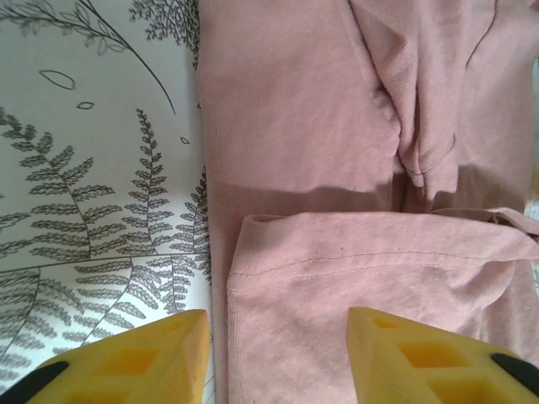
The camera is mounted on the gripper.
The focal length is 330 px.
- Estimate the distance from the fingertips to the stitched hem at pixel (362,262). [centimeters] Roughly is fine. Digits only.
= 6
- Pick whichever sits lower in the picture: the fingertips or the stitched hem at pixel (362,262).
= the fingertips
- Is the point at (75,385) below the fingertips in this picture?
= yes
